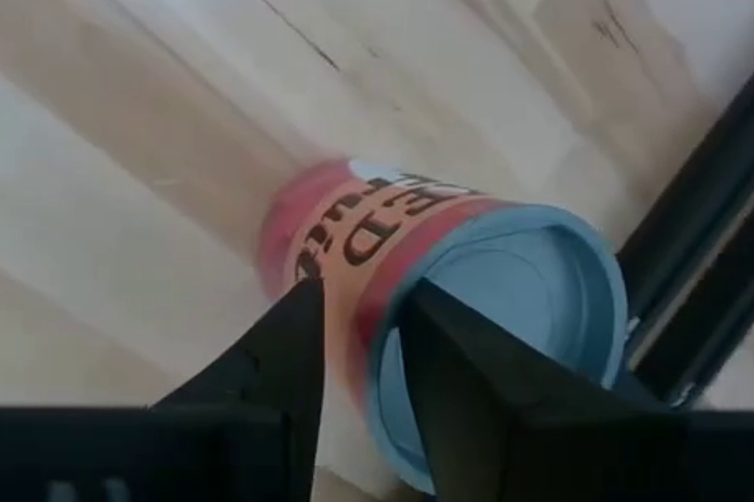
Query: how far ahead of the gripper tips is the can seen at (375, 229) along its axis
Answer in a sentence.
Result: The along-axis distance from the fingertips to the can seen at (375, 229) works out to 1.2 centimeters.
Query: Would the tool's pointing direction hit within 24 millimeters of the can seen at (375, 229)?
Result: yes
